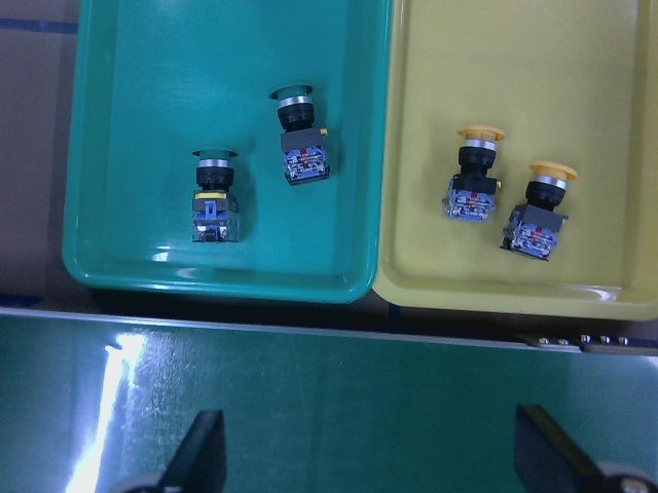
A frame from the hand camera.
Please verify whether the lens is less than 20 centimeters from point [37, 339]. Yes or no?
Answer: No.
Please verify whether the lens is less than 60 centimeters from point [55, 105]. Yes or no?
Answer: Yes.
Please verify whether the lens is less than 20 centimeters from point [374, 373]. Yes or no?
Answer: No.
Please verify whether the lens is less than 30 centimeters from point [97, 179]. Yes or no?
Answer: No.
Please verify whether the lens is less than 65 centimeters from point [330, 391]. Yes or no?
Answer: Yes.
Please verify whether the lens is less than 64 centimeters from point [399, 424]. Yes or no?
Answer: Yes.
